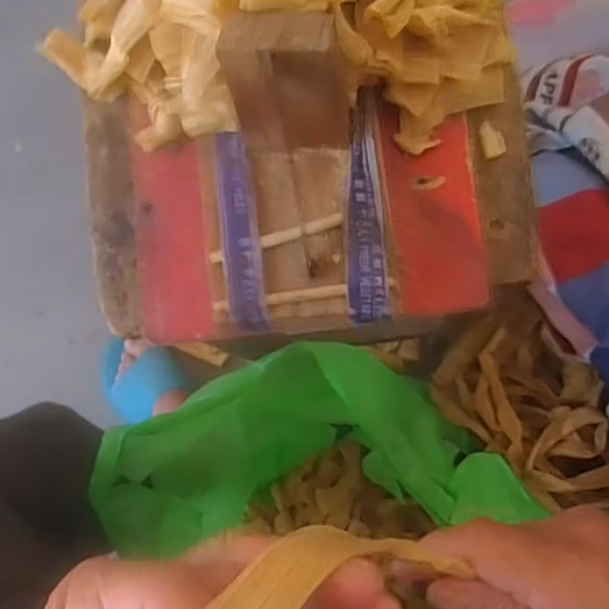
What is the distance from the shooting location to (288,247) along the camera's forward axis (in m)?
0.30

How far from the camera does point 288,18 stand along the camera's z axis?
0.800 feet

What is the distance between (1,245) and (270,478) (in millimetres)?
499

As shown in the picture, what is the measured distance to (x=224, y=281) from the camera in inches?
11.88

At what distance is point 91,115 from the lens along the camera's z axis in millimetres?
362

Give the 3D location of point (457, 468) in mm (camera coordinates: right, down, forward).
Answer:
(141, 152, 593)

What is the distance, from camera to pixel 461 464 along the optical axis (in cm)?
59.6

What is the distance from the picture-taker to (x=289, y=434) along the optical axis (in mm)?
647

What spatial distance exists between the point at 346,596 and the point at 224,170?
20.1 centimetres

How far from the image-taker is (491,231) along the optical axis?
317mm

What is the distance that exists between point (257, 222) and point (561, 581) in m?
0.19

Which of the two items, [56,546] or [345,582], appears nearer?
[345,582]

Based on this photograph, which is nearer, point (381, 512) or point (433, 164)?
point (433, 164)

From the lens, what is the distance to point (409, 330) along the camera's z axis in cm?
60.1

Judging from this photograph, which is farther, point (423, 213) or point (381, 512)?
point (381, 512)

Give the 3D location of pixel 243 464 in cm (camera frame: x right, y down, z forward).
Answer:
(-6.0, 15.8, 64.0)

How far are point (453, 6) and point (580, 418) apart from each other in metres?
0.46

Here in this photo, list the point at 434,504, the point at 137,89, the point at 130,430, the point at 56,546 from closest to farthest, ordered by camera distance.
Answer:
the point at 137,89, the point at 56,546, the point at 130,430, the point at 434,504

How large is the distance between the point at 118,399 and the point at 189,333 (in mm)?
472

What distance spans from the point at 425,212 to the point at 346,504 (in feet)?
1.26

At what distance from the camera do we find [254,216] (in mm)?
303

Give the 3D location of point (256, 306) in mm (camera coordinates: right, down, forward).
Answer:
(-22, 1, 298)

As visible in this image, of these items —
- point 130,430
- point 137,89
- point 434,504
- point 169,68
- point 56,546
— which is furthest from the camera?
point 434,504
